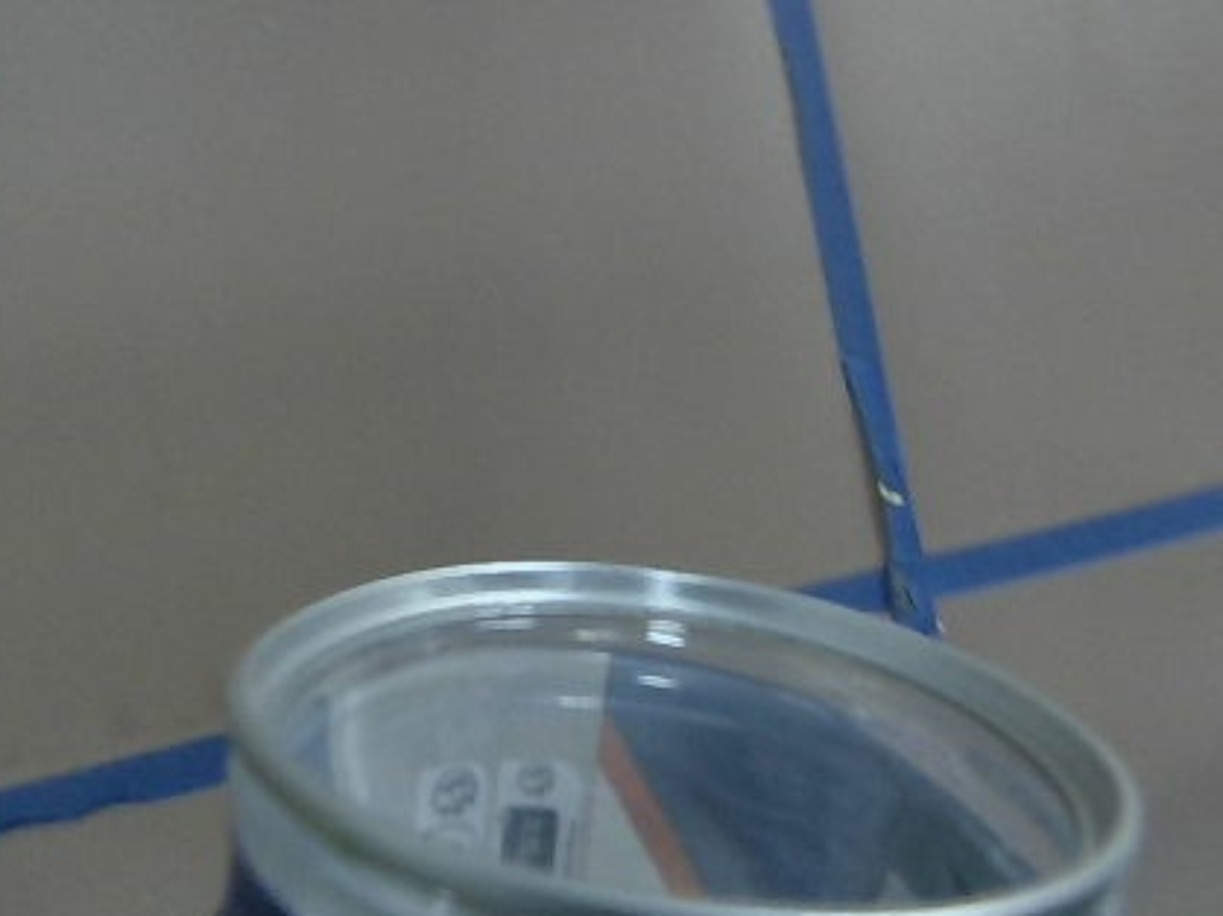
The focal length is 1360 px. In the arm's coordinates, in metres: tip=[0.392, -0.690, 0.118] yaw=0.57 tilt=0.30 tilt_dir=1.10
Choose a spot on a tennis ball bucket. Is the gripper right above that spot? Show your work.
Tennis ball bucket: at (563, 806)
Going straight down, the gripper lands at: (627, 846)
Gap right in the image: about -0.004 m
Gap up in the image: about 0.001 m
Image right, in the arm's axes = (cos(yaw), sin(yaw)) = (cos(0.57), sin(0.57)) = (0.842, 0.540)
Image up, in the arm's axes = (-sin(yaw), cos(yaw)) = (-0.540, 0.842)
Move = gap right * image right + gap up * image up = -0.004 * (0.842, 0.540) + 0.001 * (-0.540, 0.842) = (-0.004, -0.001) m
Goal = tip + move = (0.392, -0.690) + (-0.004, -0.001) = (0.388, -0.691) m
Distance to move = sqrt((-0.004)^2 + (-0.001)^2) = 0.004 m
Lined up (within 0.02 m)? 0.004 < 0.02, so yes
